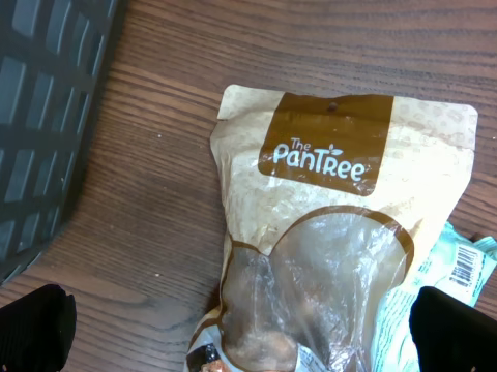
Which way, left or right, should a helper shove the teal packet near (456, 269), as seen by the camera, so the gap between it and the gripper shrinks?
a) right
b) left
-> b)
If the wrist rolled 180 degrees so the camera is upside down, would the teal packet near (456, 269) show up to the left or right of the tan PanTree snack pouch near (346, 166)?
a) right
b) left
-> b)
